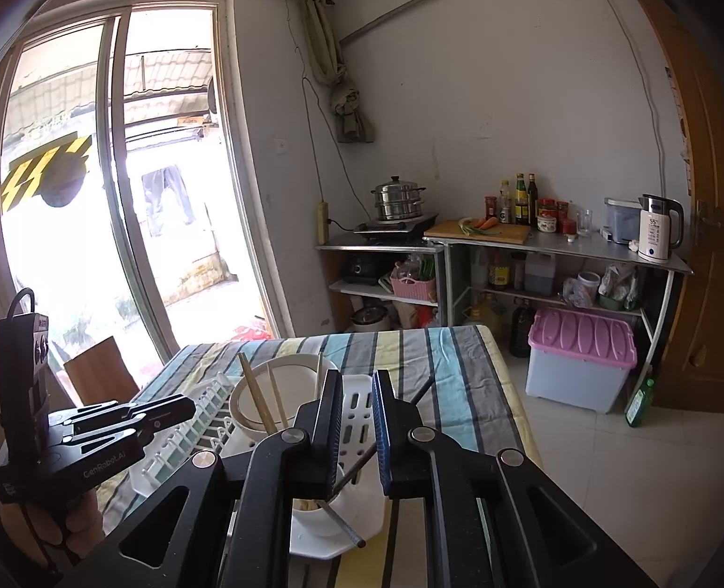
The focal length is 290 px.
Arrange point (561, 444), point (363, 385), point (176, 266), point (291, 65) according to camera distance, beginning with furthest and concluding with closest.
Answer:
1. point (176, 266)
2. point (291, 65)
3. point (561, 444)
4. point (363, 385)

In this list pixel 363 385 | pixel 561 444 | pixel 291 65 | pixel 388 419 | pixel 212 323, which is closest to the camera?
pixel 388 419

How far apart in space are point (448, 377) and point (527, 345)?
1191mm

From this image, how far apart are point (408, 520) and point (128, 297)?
1.340m

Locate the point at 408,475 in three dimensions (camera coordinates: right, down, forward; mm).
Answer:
(13, 47, 64)

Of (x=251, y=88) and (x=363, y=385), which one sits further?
(x=251, y=88)

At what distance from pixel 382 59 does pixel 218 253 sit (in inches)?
111.16

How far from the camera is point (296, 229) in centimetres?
148.0

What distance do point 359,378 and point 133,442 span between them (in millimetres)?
366

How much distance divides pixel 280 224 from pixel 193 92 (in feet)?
7.572

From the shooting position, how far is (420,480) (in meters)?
0.062

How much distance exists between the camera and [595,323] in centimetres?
103.1

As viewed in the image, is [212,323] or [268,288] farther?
[212,323]

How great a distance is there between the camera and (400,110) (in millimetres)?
1457

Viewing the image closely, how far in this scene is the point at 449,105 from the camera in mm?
1289

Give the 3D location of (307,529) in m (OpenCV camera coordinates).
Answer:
(-0.052, 0.233, 0.213)

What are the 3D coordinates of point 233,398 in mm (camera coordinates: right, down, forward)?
(-173, 140, 344)

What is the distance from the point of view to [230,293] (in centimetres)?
303.3

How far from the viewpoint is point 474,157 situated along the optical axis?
4.403 ft

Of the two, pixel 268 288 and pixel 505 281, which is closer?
pixel 505 281

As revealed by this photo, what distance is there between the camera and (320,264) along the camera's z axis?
1647 mm

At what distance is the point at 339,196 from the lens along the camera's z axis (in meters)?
1.666

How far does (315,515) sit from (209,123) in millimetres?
3511
